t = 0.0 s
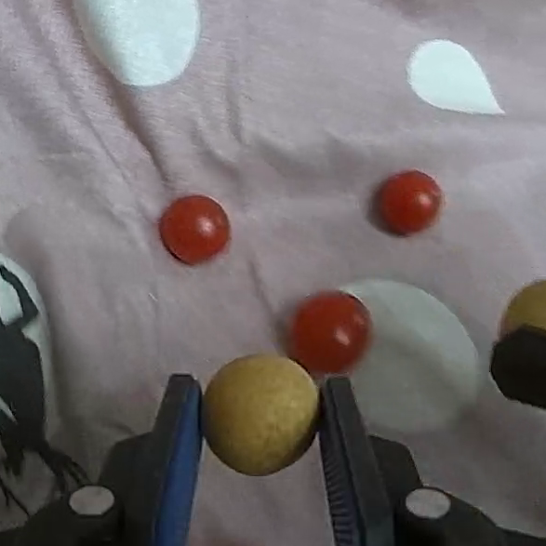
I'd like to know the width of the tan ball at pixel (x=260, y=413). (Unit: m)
0.023 m

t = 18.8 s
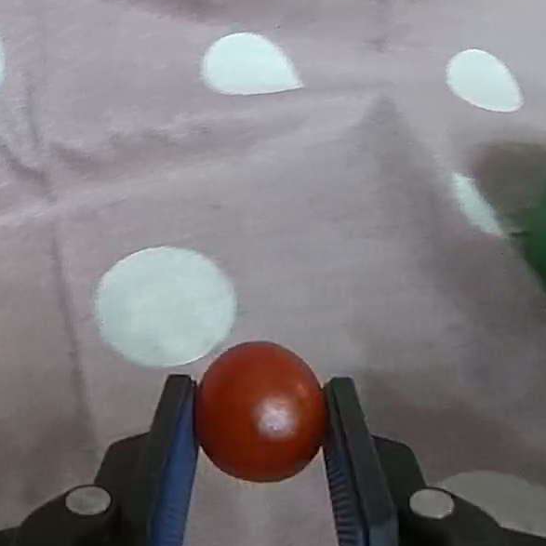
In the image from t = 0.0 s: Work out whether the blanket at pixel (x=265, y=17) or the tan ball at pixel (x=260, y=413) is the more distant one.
the blanket

